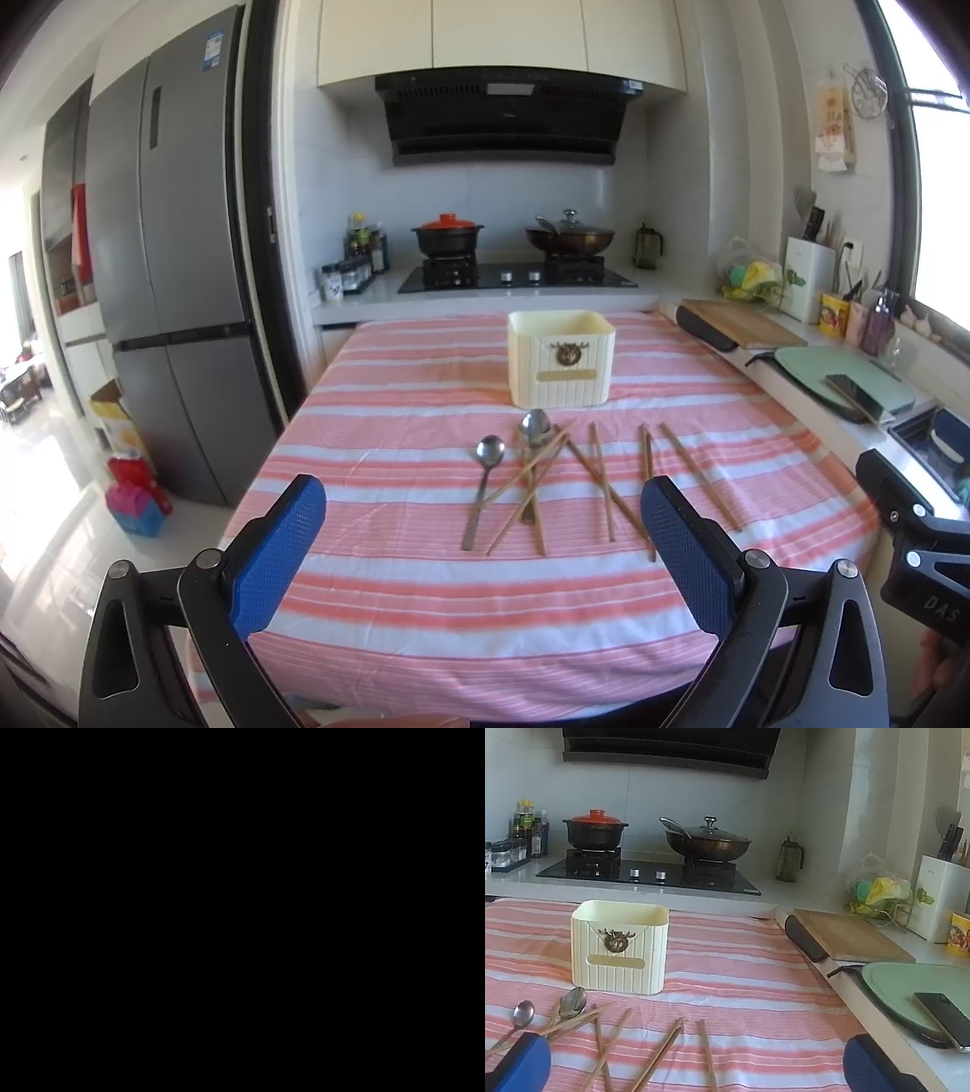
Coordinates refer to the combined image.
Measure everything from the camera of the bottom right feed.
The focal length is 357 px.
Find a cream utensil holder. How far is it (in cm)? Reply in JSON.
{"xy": [620, 947], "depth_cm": 56.3}
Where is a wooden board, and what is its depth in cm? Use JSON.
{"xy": [851, 937], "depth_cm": 77.2}
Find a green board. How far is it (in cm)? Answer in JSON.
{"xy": [904, 984], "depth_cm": 55.9}
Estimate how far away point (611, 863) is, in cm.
124.3
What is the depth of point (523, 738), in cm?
124.9
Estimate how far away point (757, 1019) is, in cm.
55.9
